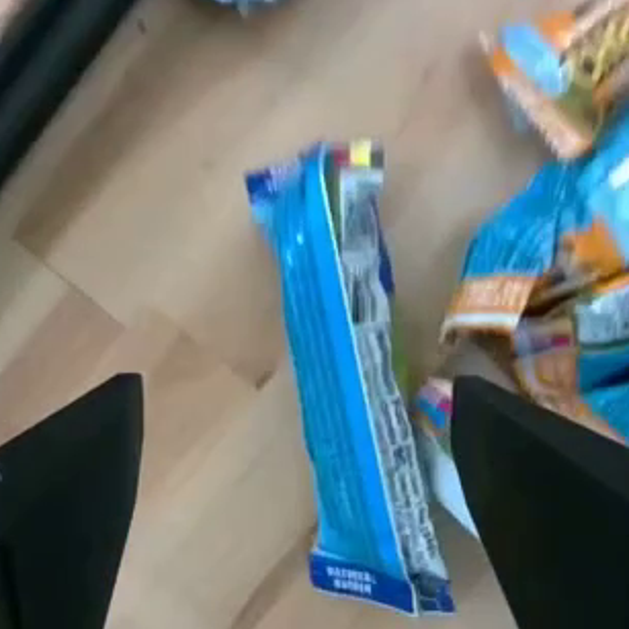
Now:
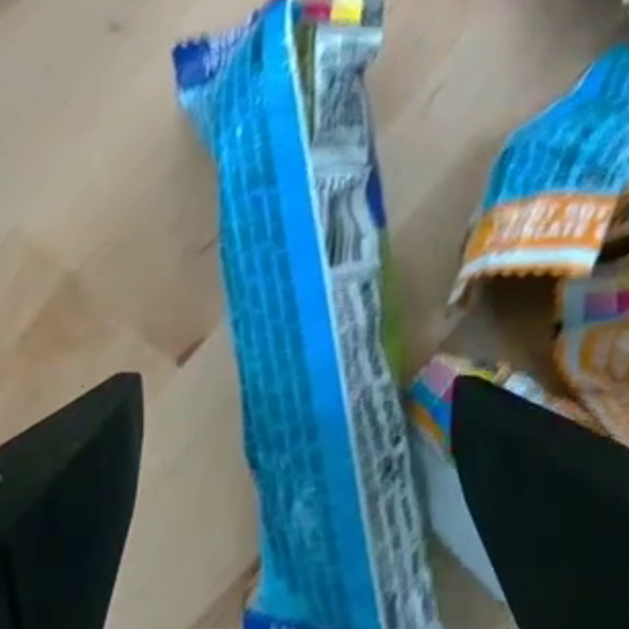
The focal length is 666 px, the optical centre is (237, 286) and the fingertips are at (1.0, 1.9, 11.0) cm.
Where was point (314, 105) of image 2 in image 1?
[340, 225]
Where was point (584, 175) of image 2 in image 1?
[518, 261]
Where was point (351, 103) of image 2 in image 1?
[364, 221]
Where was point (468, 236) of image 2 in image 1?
[449, 298]
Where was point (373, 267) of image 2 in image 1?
[385, 322]
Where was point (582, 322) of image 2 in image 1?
[531, 353]
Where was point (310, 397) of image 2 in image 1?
[345, 409]
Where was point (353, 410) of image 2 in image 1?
[374, 417]
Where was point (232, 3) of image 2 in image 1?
[285, 143]
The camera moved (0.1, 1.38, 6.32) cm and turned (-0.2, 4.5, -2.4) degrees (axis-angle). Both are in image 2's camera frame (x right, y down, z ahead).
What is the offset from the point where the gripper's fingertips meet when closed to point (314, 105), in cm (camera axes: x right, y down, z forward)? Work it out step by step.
In image 1: (340, 225)
Lens distortion: small
Without the rotation = (340, 225) rotated by (0.2, -4.5, 2.4) degrees = (289, 226)
Disparity in y = 226 − 105 = 121 px
Pixels from centre = 226 − 286 = -60 px
Depth = (focal length × move down − pixels from centre × move ahead) ÷ disparity = (666 × 1.38 − (-60) × 6.32) ÷ 121 = (919.08 − (-379.2)) ÷ 121 = 1298.28 ÷ 121 = 10.7 cm
Right of the camera = (x − centre x) × depth ÷ focal length = (314 − 237) × 10.7 ÷ 666 = 1.2 cm
Down from the camera = (y − centre y) × depth ÷ focal length = (105 − 286) × 10.7 ÷ 666 = -2.9 cm
From the fingertips = (right, down, depth) − fingertips = (1.2, -2.9, 10.7) − (1.0, 1.9, 11.0) = (0.2, -4.8, -0.3) cm
Between the fingers? no
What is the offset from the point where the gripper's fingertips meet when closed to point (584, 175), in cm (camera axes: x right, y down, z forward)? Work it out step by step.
In image 1: (518, 261)
Lens distortion: small
Without the rotation = (518, 261) rotated by (0.2, -4.5, 2.4) degrees = (459, 270)
Disparity in x = 459 − 584 = -125 px
Pixels from centre = 459 − 237 = 222 px
Depth = (focal length × move right − pixels from centre × move ahead) ÷ disparity = (666 × 0.1 − 222 × 6.32) ÷ (-125) = (66.6 − 1403.04) ÷ (-125) = -1336.44 ÷ (-125) = 10.7 cm
Right of the camera = (x − centre x) × depth ÷ focal length = (584 − 237) × 10.7 ÷ 666 = 5.6 cm
Down from the camera = (y − centre y) × depth ÷ focal length = (175 − 286) × 10.7 ÷ 666 = -1.8 cm
From the fingertips = (right, down, depth) − fingertips = (5.6, -1.8, 10.7) − (1.0, 1.9, 11.0) = (4.6, -3.7, -0.3) cm
Between the fingers? no
